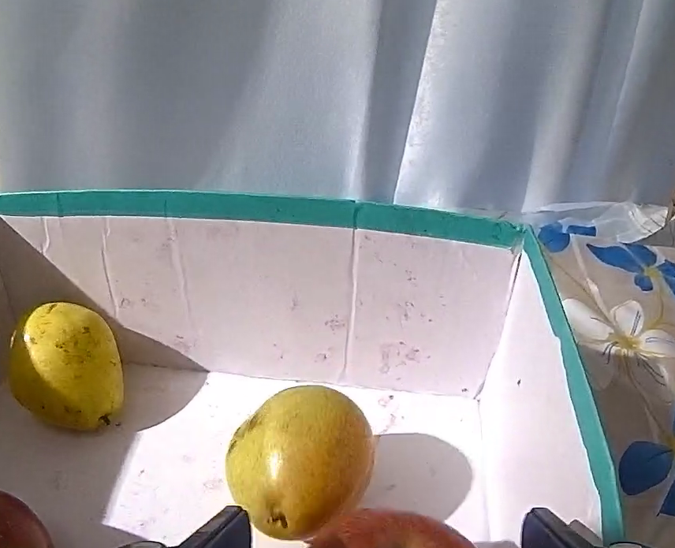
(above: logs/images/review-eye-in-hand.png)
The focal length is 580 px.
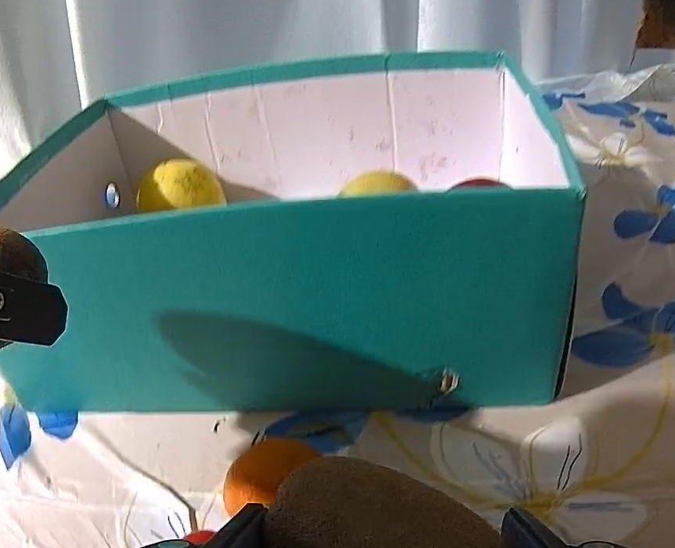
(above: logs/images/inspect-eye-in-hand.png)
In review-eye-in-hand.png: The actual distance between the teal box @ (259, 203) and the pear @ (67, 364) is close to 4.7in.
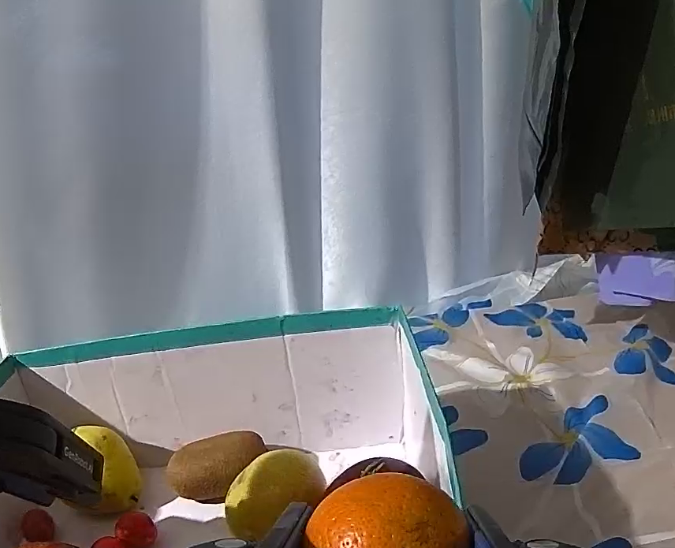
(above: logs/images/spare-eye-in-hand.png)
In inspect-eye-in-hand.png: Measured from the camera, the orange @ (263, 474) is 7.7in away.
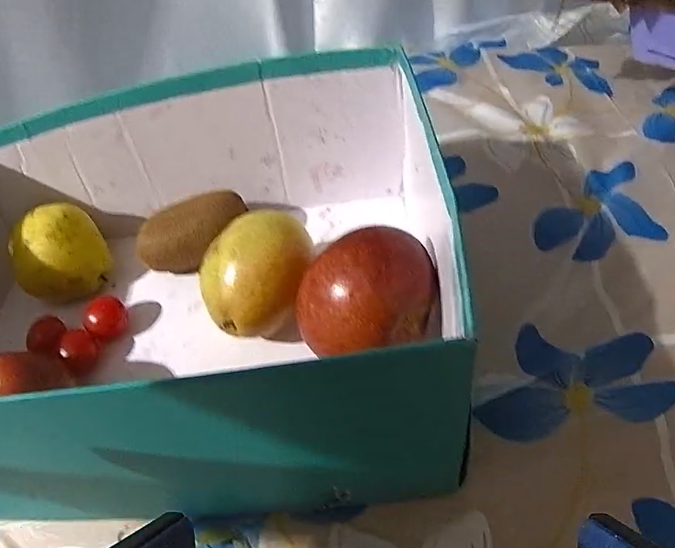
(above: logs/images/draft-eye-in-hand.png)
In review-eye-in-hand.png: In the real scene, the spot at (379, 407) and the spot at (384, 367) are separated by 0.8in, point to point.
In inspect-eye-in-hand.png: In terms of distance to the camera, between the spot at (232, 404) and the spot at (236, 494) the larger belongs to the spot at (232, 404).
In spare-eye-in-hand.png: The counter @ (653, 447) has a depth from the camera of 14.4in.
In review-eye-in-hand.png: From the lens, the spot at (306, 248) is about 10.9in away.
